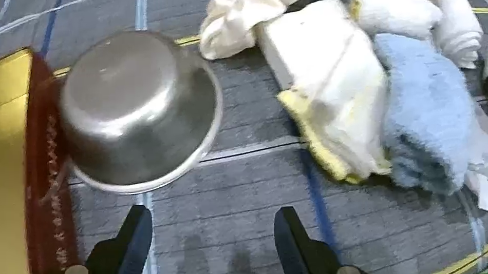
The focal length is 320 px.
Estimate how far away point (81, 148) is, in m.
0.185
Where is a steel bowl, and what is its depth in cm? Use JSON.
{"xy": [135, 108], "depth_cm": 17.8}
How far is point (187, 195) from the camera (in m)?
0.187
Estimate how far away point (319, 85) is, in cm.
16.4
